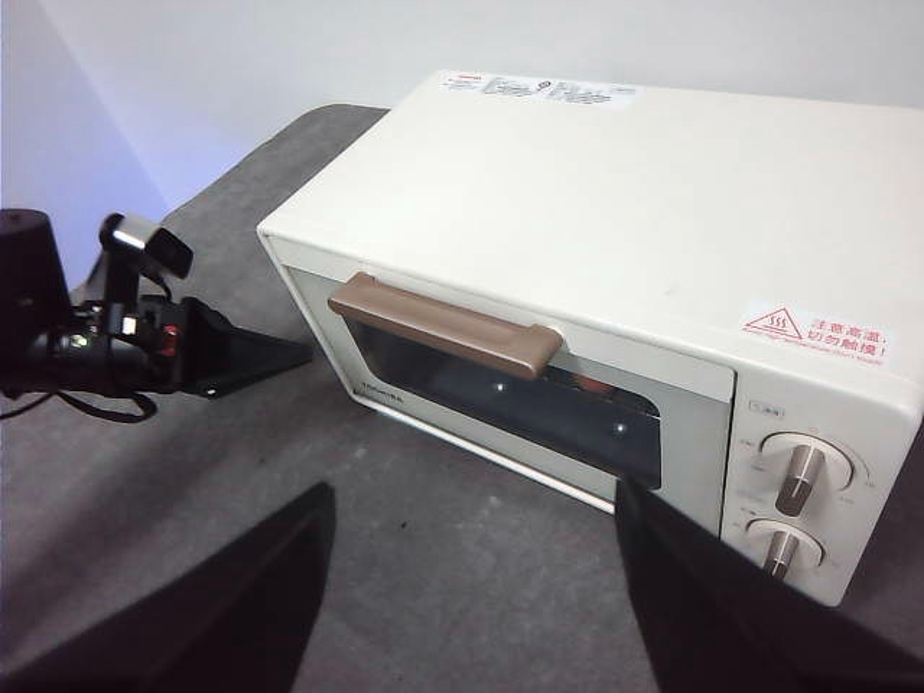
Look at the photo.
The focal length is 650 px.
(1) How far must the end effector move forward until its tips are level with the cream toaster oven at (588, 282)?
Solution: I'd say 195 mm.
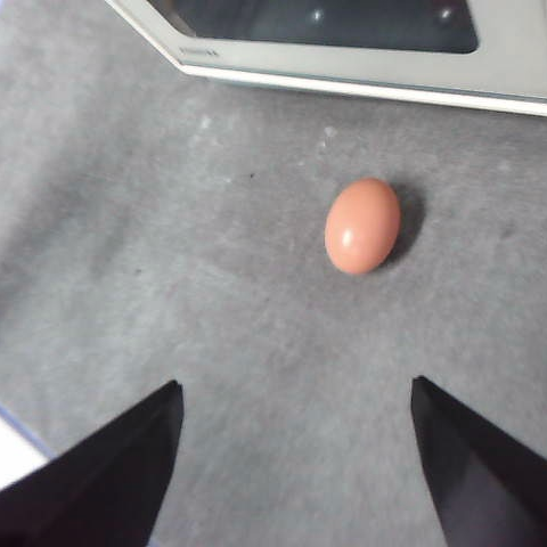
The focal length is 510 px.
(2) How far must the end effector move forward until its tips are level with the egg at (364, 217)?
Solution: I'd say 180 mm.
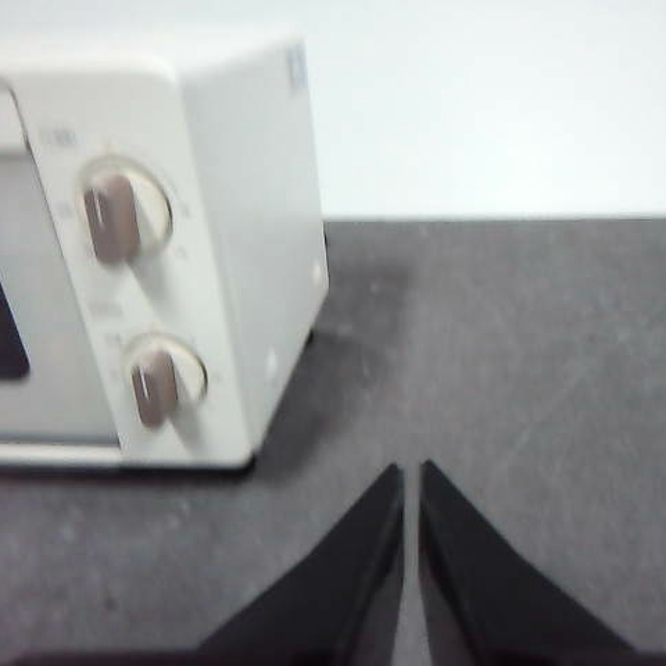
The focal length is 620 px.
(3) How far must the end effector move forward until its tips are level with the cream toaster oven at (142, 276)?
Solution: I'd say 144 mm.
